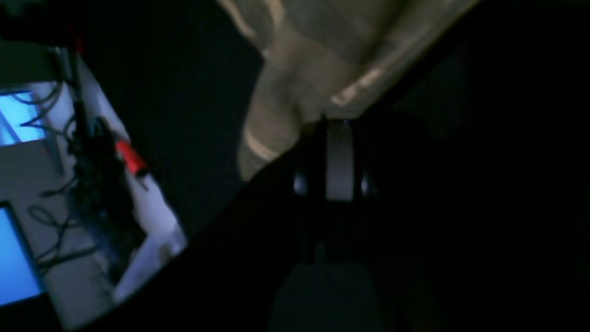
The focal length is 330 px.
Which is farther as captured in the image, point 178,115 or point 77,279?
point 77,279

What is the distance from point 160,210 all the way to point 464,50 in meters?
0.434

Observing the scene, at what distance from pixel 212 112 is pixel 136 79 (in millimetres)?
172

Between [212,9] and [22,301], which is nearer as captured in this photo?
[212,9]

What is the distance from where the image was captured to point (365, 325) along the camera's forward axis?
15.7 cm

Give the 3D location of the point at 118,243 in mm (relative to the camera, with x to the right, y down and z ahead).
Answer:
(-271, 121, 539)

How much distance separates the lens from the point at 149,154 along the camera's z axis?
40.9cm

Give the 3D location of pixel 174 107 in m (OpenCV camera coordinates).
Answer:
(-0.105, -0.052, 0.302)

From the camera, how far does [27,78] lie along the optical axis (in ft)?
2.232

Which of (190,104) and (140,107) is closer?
(190,104)

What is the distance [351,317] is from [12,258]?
92.7 cm

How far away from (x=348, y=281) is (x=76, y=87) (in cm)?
65.0

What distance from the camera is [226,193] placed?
0.867 ft

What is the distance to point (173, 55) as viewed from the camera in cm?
27.1

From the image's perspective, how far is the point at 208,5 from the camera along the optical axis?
198 millimetres

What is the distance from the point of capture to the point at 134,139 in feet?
1.472

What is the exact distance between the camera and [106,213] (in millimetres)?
576

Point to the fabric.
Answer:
(332, 29)
